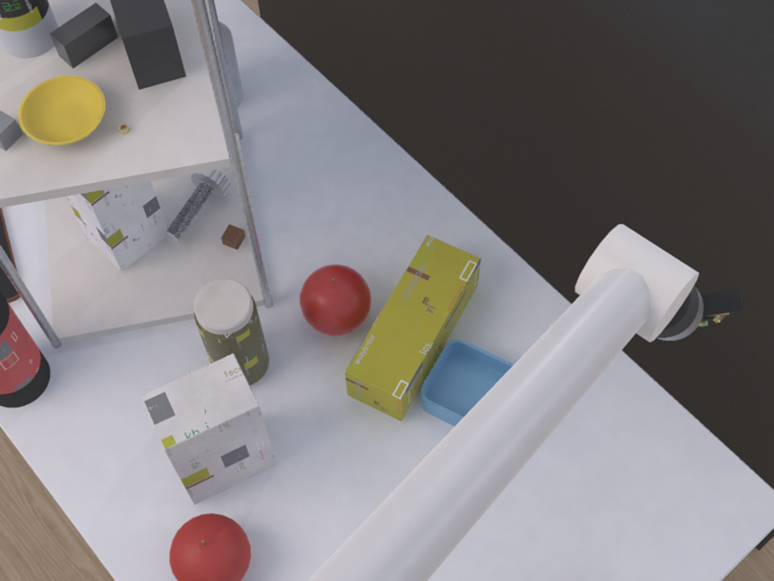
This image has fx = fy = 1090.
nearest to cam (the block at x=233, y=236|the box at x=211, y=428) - The box.
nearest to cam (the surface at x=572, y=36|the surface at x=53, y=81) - The surface at x=53, y=81.
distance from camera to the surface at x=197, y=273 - 1.3 meters.
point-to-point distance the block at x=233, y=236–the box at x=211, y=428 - 0.3 meters.
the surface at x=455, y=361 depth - 1.3 meters.
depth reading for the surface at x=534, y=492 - 1.2 meters.
